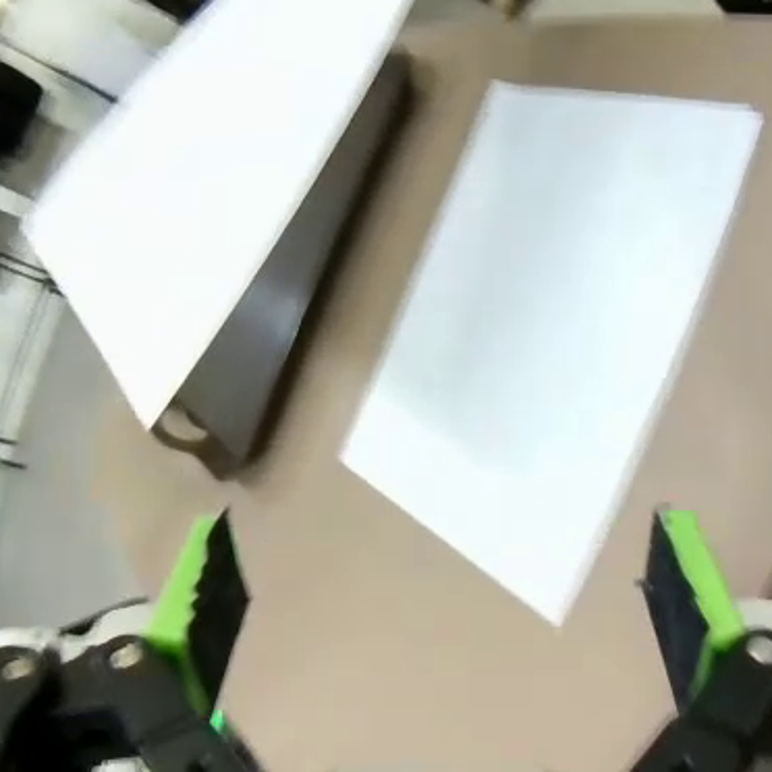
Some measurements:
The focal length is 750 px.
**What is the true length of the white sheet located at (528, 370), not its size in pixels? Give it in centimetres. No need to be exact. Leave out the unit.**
30

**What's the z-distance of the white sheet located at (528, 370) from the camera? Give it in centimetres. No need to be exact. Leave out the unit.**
44

